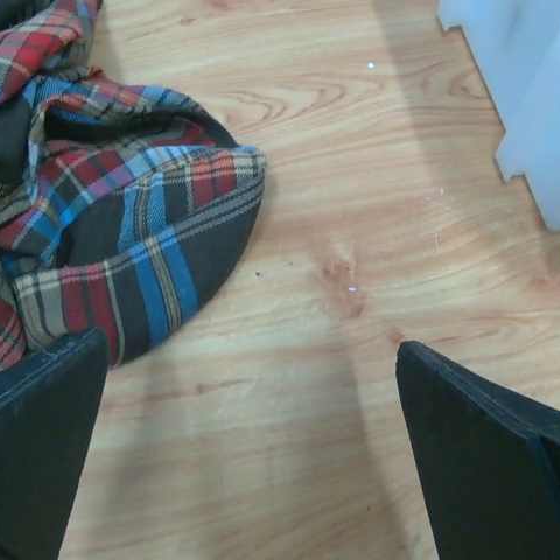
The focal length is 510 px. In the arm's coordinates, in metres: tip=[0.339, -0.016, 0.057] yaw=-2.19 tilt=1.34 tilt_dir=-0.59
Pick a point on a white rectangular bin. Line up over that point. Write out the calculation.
White rectangular bin: at (557, 49)
Spot straight below the gripper: (267, 387)
Offset right in the picture ≈ 0.099 m
Offset up in the picture ≈ 0.089 m
Picture right, in the arm's axes = (cos(yaw), sin(yaw)) = (cos(-2.19), sin(-2.19)) = (-0.580, -0.814)
Picture up, in the arm's axes = (-sin(yaw), cos(yaw)) = (0.814, -0.580)
Move = offset right · picture right + offset up · picture up = 0.099 · (-0.580, -0.814) + 0.089 · (0.814, -0.580) = (0.015, -0.132) m
Goal = tip + move = (0.339, -0.016) + (0.015, -0.132) = (0.354, -0.148) m
Distance to move = √(0.015² + (-0.132)²) = 0.133 m
Lined up to begin with (within 0.02 m)? 0.133 ≥ 0.02, so no
